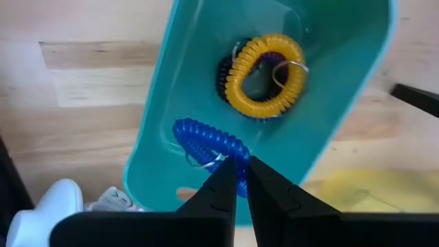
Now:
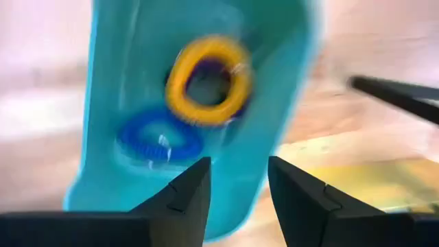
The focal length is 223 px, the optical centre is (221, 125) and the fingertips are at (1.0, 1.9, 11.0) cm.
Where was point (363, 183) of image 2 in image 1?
[390, 188]
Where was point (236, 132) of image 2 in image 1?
[279, 126]
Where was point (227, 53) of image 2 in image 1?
[286, 50]
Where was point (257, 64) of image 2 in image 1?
[308, 63]
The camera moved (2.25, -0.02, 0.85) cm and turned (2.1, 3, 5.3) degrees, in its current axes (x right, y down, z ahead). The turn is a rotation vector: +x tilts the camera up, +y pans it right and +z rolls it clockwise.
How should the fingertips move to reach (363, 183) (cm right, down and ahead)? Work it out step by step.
Same point in image 1: (390, 188)
Lens distortion: small, but the shift is too small to rely on once the turn is undone
Depth ≈ 20.0 cm
Right of the camera ≈ 12.9 cm
Down from the camera ≈ 5.3 cm
Offset = (right, down, depth) − fingertips = (12.9, 5.3, 20.0) − (1.0, 1.9, 11.0) = (11.9, 3.4, 9.0) cm
Would the fingertips close on that exact spot? no
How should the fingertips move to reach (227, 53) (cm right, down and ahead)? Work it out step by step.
Same point in image 1: (286, 50)
Lens distortion: small
With the camera's turn undone = (286, 50) rotated by (-2.1, -3, -5.3) degrees = (266, 55)
Disparity in x = 266 − 227 = 39 px
Pixels from centre = 266 − 221 = 45 px
Depth = (focal length × move right − pixels from centre × move ahead) / disparity = (223 × 2.25 − 45 × 0.85) / 39 = (501.75 − 38.25) / 39 = 463.5 / 39 = 11.9 cm
Right of the camera = (x − centre x) × depth / focal length = (227 − 221) × 11.9 / 223 = 0.3 cm
Down from the camera = (y − centre y) × depth / focal length = (53 − 125) × 11.9 / 223 = -3.8 cm
Offset = (right, down, depth) − fingertips = (0.3, -3.8, 11.9) − (1.0, 1.9, 11.0) = (-0.7, -5.7, 0.9) cm
Would the fingertips close on that exact spot? no
